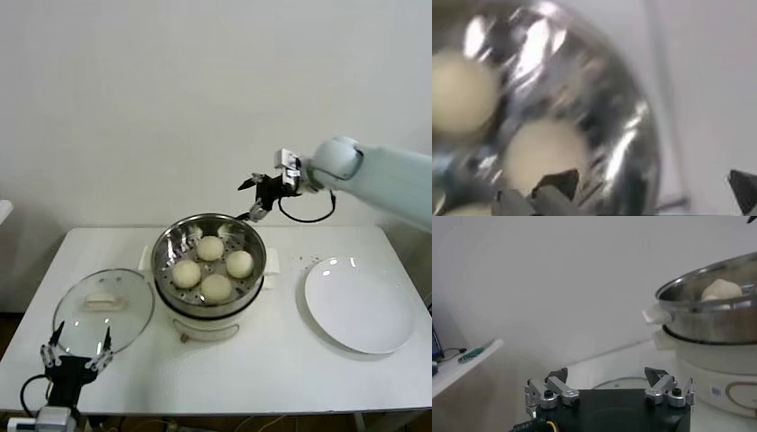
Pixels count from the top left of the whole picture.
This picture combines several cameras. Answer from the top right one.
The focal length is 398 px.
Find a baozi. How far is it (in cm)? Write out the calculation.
Location: (454, 92)
Endpoints: (433, 133), (469, 60)
Size in the image = sqrt((469 - 433)^2 + (133 - 60)^2) = 81 px
Physical size: about 7.0 cm
Distance from the camera = focal length * physical size / size in the image = 398 * 7.0 / 81 = 34.4 cm
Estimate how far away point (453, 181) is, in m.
0.333
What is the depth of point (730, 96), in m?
0.541
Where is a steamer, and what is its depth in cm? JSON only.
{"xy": [596, 78], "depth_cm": 40.4}
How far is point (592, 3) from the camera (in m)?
0.736
